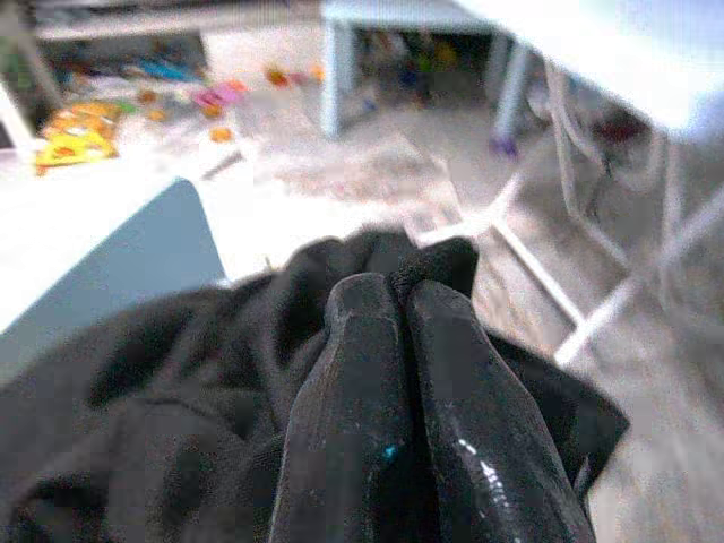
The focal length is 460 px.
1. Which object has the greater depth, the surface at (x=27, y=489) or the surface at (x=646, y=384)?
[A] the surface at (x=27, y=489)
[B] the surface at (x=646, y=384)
[B]
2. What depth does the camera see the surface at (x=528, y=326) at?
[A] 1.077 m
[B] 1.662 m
[A]
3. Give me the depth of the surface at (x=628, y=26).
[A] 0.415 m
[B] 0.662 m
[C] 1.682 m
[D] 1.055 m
[A]
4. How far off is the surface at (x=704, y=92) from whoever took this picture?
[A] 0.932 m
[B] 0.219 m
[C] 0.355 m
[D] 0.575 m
[C]
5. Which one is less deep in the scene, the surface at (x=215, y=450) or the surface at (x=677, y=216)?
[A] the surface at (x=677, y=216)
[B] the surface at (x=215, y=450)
[B]
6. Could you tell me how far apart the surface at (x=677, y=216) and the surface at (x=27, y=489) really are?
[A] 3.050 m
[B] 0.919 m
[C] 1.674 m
[B]
